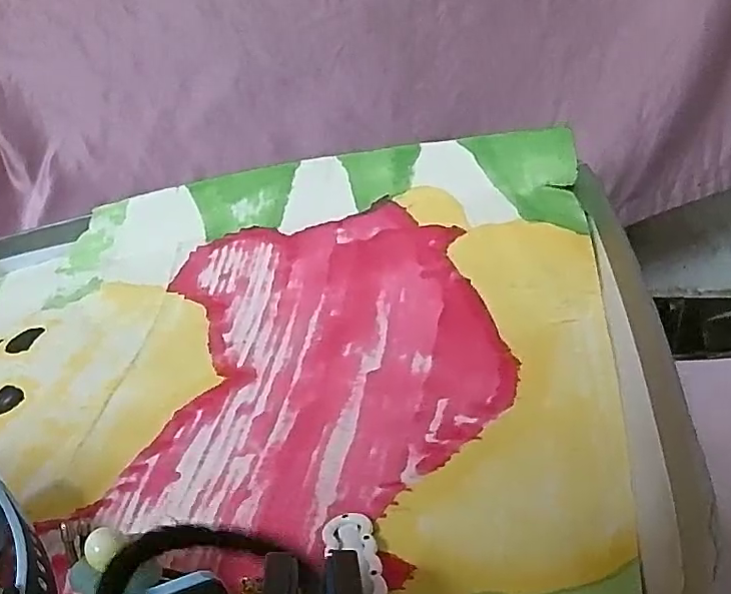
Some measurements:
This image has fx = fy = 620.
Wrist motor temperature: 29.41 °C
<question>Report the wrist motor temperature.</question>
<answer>29.41 °C</answer>
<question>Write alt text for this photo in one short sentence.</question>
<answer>A painted red, yellow and green surface with small items along its near edge, in front of pink fabric.</answer>
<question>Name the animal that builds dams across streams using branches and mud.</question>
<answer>Beavers build dams from branches and mud.</answer>
<question>Which sits in front relative to the camera, point <347, 209> or point <584, 466>? Use a full sentence.</question>
<answer>For point <347, 209> versus point <584, 466>, closer to the camera is point <584, 466>.</answer>
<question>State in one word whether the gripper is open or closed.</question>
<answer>Open</answer>
<question>How much is the distance from point <222, 559> to the tray at <649, 444>? Use a full sentence.</question>
<answer>Measured in 3D, the distance from point <222, 559> to the tray at <649, 444> is 11.3 cm.</answer>
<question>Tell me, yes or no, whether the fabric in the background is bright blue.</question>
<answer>No, it's pink.</answer>
